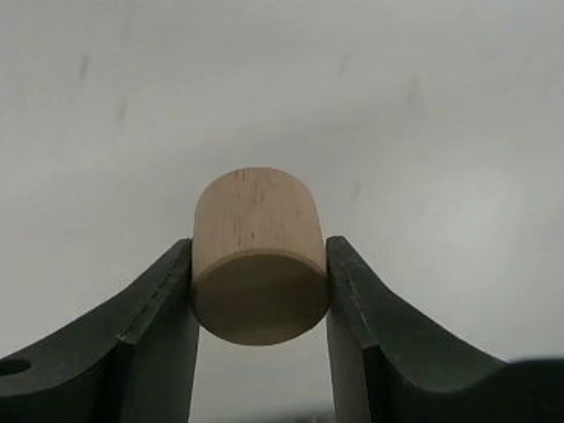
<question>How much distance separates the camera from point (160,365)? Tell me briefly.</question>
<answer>3.9 in or so.</answer>
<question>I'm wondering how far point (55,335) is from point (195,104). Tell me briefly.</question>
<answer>Straight line: 8.1 in.</answer>
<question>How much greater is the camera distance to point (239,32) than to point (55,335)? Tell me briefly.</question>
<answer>7.1 in.</answer>
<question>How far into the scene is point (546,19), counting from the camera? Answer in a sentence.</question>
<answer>The camera is 9.9 in from point (546,19).</answer>
